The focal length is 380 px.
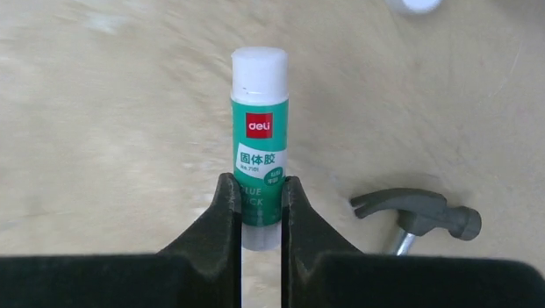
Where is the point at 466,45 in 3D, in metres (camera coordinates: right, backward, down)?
(0.094, -0.184, -0.053)

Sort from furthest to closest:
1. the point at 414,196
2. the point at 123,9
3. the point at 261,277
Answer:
the point at 414,196, the point at 123,9, the point at 261,277

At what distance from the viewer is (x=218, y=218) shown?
0.10m

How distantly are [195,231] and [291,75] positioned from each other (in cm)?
10.8

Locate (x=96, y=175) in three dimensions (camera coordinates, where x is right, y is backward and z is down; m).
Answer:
(-0.090, -0.193, 0.011)

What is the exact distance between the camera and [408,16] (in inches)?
7.01

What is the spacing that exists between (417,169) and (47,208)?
196 mm

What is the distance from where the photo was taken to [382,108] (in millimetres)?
191

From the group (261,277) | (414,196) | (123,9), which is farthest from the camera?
(414,196)

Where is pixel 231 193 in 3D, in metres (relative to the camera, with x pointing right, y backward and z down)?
(-0.013, -0.122, 0.013)

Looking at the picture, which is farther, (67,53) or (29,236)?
(29,236)

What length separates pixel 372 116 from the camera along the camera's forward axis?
0.19 m

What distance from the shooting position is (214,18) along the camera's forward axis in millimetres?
173

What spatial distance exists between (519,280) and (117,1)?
0.18 meters

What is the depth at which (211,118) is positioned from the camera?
0.19 meters

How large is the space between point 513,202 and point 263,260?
18.9 cm

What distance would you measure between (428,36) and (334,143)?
0.07m

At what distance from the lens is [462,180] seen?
8.15 inches

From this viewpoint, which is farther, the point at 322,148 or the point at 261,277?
the point at 322,148

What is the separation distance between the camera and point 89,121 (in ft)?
0.60

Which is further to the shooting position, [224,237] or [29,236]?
[29,236]

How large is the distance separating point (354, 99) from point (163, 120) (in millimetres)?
95

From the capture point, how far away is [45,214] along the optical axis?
0.20 meters
